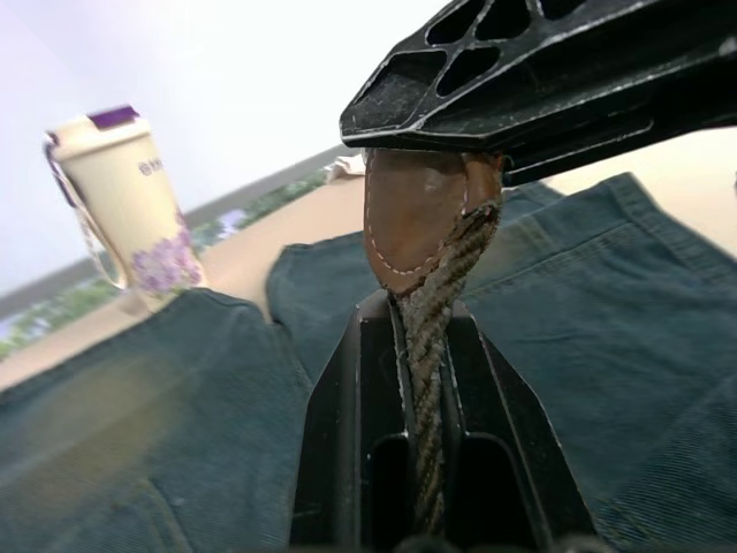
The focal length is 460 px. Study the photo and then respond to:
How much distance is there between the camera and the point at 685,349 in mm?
217

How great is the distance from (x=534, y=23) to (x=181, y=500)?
23.2 cm

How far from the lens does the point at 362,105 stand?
0.283 ft

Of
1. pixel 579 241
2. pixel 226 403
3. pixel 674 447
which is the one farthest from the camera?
pixel 579 241

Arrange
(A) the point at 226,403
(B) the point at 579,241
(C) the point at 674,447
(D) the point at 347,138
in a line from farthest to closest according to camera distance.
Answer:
1. (B) the point at 579,241
2. (A) the point at 226,403
3. (C) the point at 674,447
4. (D) the point at 347,138

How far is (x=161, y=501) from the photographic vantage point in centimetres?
21.2

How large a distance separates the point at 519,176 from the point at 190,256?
410 millimetres

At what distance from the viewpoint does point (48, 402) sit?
0.324m

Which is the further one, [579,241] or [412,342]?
[579,241]

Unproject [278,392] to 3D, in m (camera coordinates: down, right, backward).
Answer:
(0.067, -0.052, -0.258)

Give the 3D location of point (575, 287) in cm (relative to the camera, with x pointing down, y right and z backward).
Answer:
(0.7, 12.8, -27.8)

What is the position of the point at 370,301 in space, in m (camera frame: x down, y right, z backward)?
(0.005, 0.000, -0.085)

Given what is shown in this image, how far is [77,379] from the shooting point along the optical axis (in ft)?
1.120

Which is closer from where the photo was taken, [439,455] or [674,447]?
[439,455]

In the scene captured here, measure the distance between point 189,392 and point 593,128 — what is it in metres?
0.280

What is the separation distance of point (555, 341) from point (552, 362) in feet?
0.056

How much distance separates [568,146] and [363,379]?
0.158 feet

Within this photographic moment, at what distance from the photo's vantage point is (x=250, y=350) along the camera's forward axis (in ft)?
0.985

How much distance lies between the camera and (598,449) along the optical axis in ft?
0.590

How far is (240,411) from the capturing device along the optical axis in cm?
25.3

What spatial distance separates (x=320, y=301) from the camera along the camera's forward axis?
338mm
